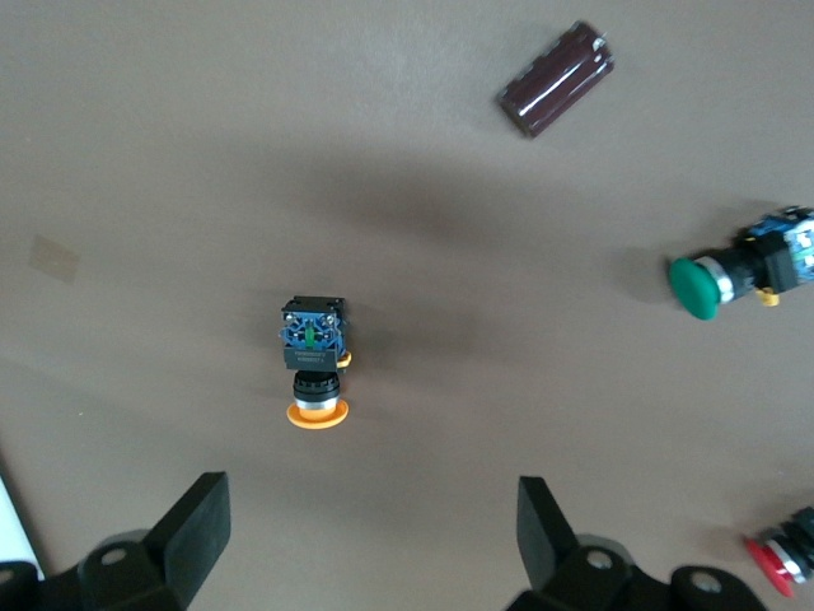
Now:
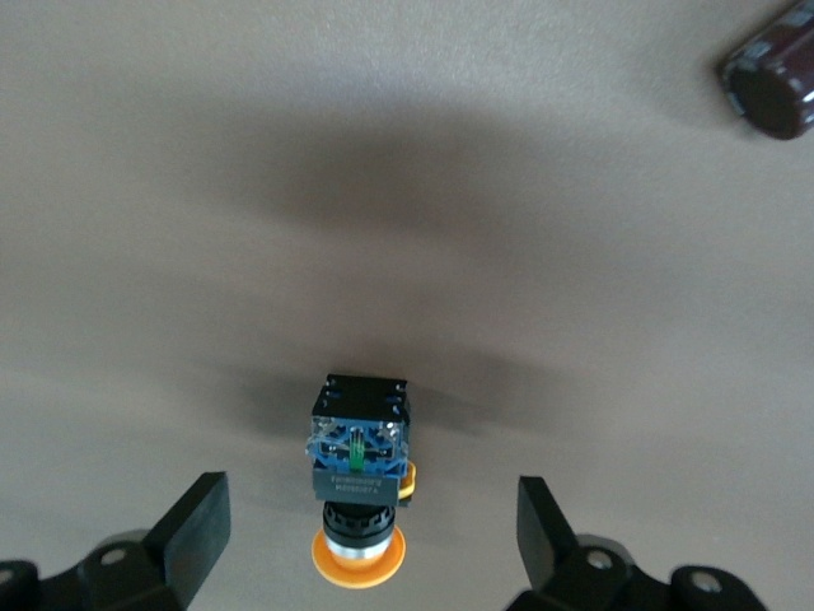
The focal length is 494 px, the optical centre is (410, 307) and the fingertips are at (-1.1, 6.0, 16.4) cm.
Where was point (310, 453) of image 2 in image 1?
[282, 337]
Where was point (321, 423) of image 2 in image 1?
[287, 317]
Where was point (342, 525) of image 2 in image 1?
[303, 386]
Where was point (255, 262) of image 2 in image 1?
[249, 226]
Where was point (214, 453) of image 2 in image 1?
[214, 360]
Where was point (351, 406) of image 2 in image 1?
[306, 307]
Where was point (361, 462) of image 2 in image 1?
[312, 341]
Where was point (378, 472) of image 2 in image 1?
[323, 348]
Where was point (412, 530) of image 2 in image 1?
[356, 405]
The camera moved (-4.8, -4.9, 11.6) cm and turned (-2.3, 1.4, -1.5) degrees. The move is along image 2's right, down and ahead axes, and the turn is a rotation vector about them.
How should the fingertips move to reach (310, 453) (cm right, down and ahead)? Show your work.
In image 1: (282, 337)
Lens distortion: small
Without the rotation = (282, 337) rotated by (2.3, -1.4, 1.5) degrees = (269, 314)
Shift in y = 314 − 453 = -139 px
Pixels from centre = 314 − 307 = 7 px
Depth = (focal length × move down − pixels from centre × move ahead) ÷ shift = (494 × (-4.9) − 7 × 11.6) ÷ (-139) = (-2420.6 − 81.2) ÷ (-139) = -2501.8 ÷ (-139) = 18.0 cm
Right of the camera = (x − centre x) × depth ÷ focal length = (310 − 410) × 18.0 ÷ 494 = -3.6 cm
Down from the camera = (y − centre y) × depth ÷ focal length = (453 − 307) × 18.0 ÷ 494 = 5.3 cm
Offset = (right, down, depth) − fingertips = (-3.6, 5.3, 18.0) − (-1.1, 6.0, 16.4) = (-2.5, -0.7, 1.6) cm
Is that point where the fingertips would close? no
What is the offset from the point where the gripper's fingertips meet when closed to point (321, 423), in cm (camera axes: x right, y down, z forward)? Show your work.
In image 1: (287, 317)
Lens distortion: small
Without the rotation = (287, 317) rotated by (2.3, -1.4, 1.5) degrees = (274, 294)
Shift in y = 294 − 423 = -129 px
Pixels from centre = 294 − 307 = -13 px
Depth = (focal length × move down − pixels from centre × move ahead) ÷ shift = (494 × (-4.9) − (-13) × 11.6) ÷ (-129) = (-2420.6 − (-150.8)) ÷ (-129) = -2269.8 ÷ (-129) = 17.6 cm
Right of the camera = (x − centre x) × depth ÷ focal length = (321 − 410) × 17.6 ÷ 494 = -3.2 cm
Down from the camera = (y − centre y) × depth ÷ focal length = (423 − 307) × 17.6 ÷ 494 = 4.1 cm
Offset = (right, down, depth) − fingertips = (-3.2, 4.1, 17.6) − (-1.1, 6.0, 16.4) = (-2.1, -1.9, 1.2) cm
Is that point where the fingertips would close? maybe
